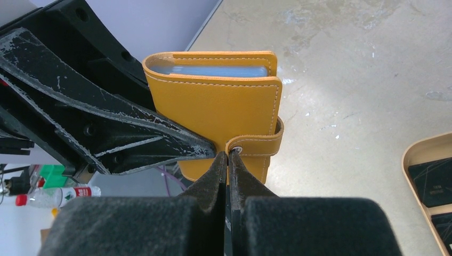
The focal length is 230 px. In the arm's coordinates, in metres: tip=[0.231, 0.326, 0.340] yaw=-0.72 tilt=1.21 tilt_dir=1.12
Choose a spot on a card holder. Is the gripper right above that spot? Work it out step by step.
Card holder: pixel (225, 106)
Where the gripper would land: (335, 174)
Offset right in the image ≈ 0.015 m, after correcting for the viewing angle (in raw pixels, the point is left of the landing spot)
Offset up in the image ≈ 0.024 m
Image right, in the arm's axes = (cos(yaw), sin(yaw)) = (cos(-0.72), sin(-0.72)) = (0.752, -0.659)
Image up, in the arm's axes = (-sin(yaw), cos(yaw)) = (0.659, 0.752)
Move = offset right * image right + offset up * image up = 0.015 * (0.752, -0.659) + 0.024 * (0.659, 0.752) = (0.027, 0.008) m
Goal = tip + move = (0.231, 0.326) + (0.027, 0.008) = (0.258, 0.334) m
Distance to move = sqrt(0.027^2 + 0.008^2) = 0.028 m
Lined up (within 0.02 m)? 0.028 >= 0.02, so no
